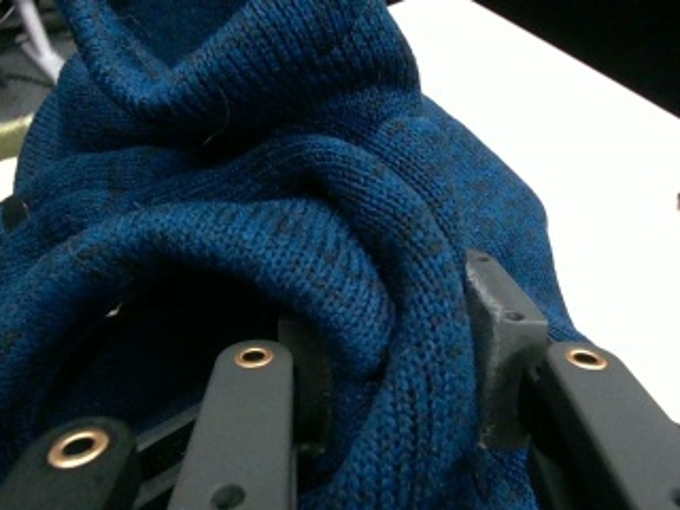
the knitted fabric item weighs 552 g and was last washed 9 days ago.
How much distance lies between the spot at pixel [411, 162] and the dark blue knitted garment at [251, 213], point to point? Answer in a sentence. Answer: The direct distance between the spot at pixel [411, 162] and the dark blue knitted garment at [251, 213] works out to 3.1 cm.
From the camera's point of view, is the dark blue knitted garment at [251, 213] more than 6 cm away? Write 1 for yes and 0 for no. Answer: 1
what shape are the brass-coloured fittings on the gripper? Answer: round, like rings
distance camera the spot at pixel [100, 279]
Answer in a sentence. Answer: The camera sees the spot at pixel [100, 279] at a depth of 8.0 cm.
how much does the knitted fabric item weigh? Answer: it weighs 552 g.
The spot at pixel [258, 147] nearer to the lens than the spot at pixel [627, 341]? Write 1 for yes and 0 for no. Answer: 1
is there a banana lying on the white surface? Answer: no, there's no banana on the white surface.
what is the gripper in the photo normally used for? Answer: it's used for grabbing and holding things.
